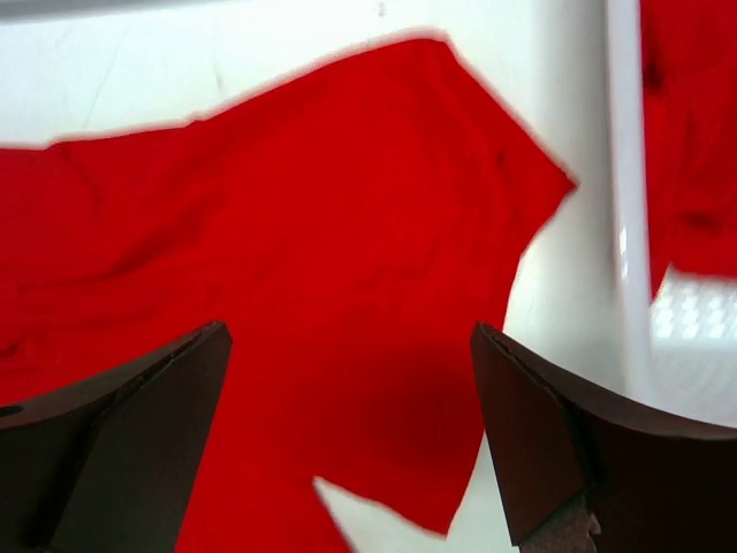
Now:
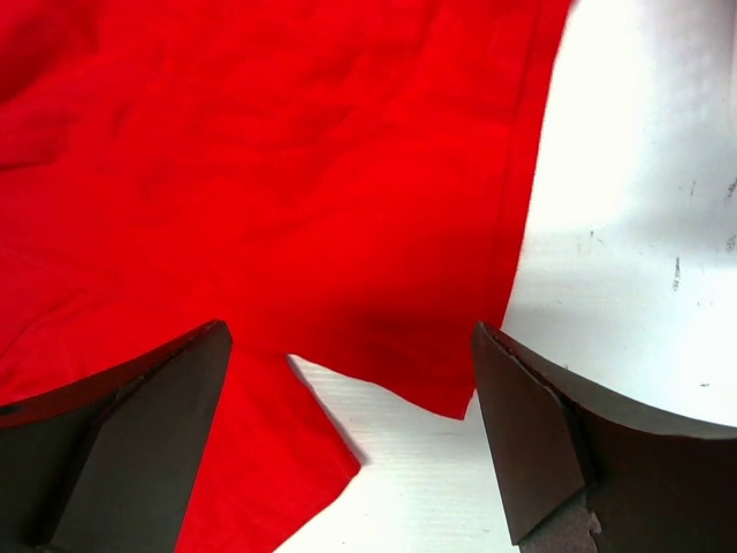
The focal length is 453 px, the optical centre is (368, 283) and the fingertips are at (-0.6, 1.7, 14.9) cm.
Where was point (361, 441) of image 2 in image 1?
[365, 552]
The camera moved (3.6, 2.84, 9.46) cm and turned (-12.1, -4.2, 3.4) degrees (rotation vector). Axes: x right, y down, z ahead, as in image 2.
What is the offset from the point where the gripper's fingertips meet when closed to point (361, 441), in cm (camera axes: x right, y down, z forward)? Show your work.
In image 1: (365, 552)
Lens distortion: small
With the camera's turn undone = (365, 552) rotated by (12.1, 4.2, -3.4) degrees = (409, 435)
Disparity in x = 409 - 361 = 48 px
Pixels from centre = 409 - 368 = 41 px
Depth = (focal length * move right - pixels from centre * move ahead) / disparity = (453 * 3.6 - 41 * 9.46) / 48 = (1630.8 - 387.86) / 48 = 1242.94 / 48 = 25.9 cm
Right of the camera = (x - centre x) * depth / focal length = (361 - 368) * 25.9 / 453 = -0.4 cm
Down from the camera = (y - centre y) * depth / focal length = (441 - 283) * 25.9 / 453 = 9.0 cm
Offset = (right, down, depth) - fingertips = (-0.4, 9.0, 25.9) - (-0.6, 1.7, 14.9) = (0.2, 7.3, 11.0) cm
If I closed now, would that point be between the fingertips? no
